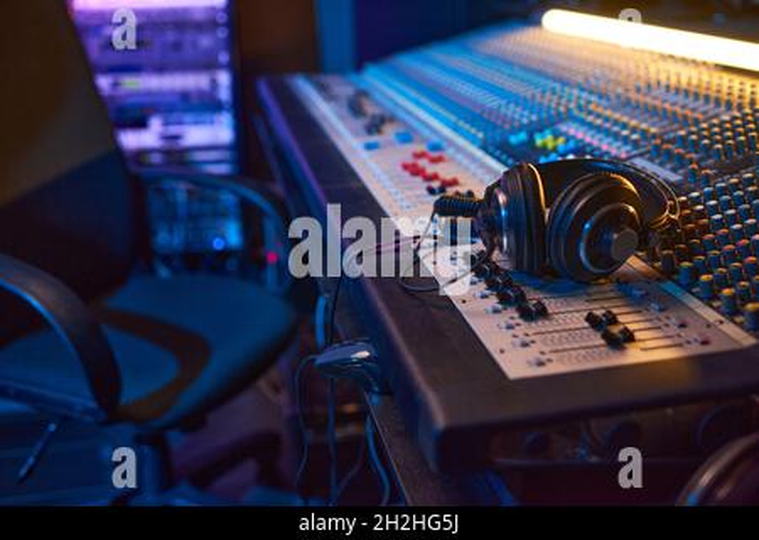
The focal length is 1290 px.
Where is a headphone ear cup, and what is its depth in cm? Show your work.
Position in the image: (579, 216)
Opposite edges: (555, 269), (611, 174)
Apparent size = √((611 - 555)² + (269 - 174)²) = 110 px
Real size ≈ 9.5 cm
Distance from the camera = focal length × real size / apparent size = 1290 × 9.5 / 110 = 111.4 cm
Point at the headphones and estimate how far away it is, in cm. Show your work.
Position in the image: (570, 216)
Opposite edges: (441, 215), (678, 213)
Apparent size = √((678 - 441)² + (215 - 213)²) = 237 px
Real size ≈ 21.0 cm
Distance from the camera = focal length × real size / apparent size = 1290 × 21.0 / 237 = 114.3 cm
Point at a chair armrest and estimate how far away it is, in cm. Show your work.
Position in the image: (248, 198)
Opposite edges: (150, 171), (287, 237)
Apparent size = √((287 - 150)² + (237 - 171)²) = 152 px
Real size ≈ 20.7 cm
Distance from the camera = focal length × real size / apparent size = 1290 × 20.7 / 152 = 175.7 cm
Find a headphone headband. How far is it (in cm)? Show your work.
Position in the image: (640, 179)
Opposite edges: (535, 166), (678, 205)
Apparent size = √((678 - 535)² + (205 - 166)²) = 148 px
Real size ≈ 13.7 cm
Distance from the camera = focal length × real size / apparent size = 1290 × 13.7 / 148 = 119.4 cm
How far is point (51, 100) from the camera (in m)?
1.720
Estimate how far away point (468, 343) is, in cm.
107.0
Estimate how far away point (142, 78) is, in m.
2.387
